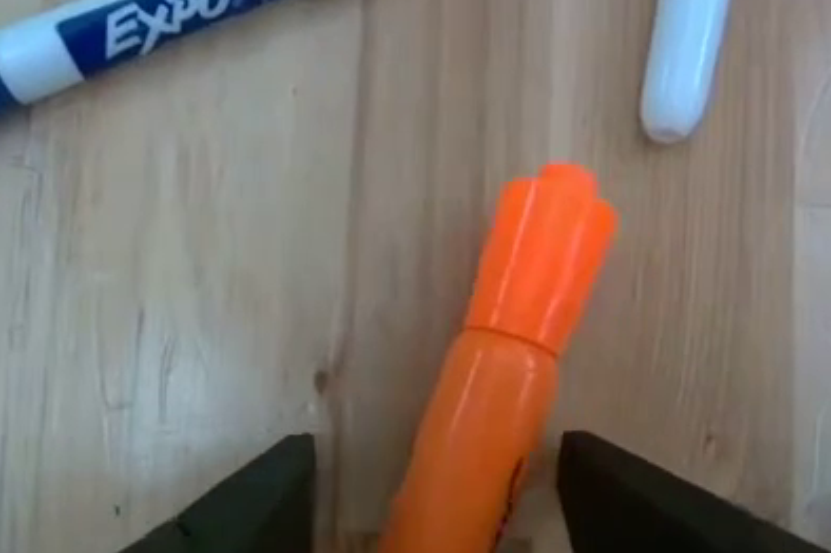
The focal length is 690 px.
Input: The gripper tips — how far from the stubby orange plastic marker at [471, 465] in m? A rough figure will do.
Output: About 0.02 meters.
